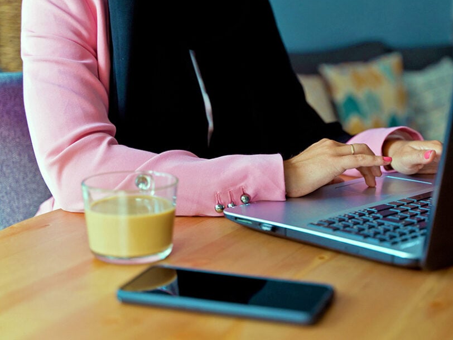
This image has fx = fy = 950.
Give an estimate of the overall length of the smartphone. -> ~152mm
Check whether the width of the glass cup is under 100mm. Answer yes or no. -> Yes
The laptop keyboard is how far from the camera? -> ~804mm
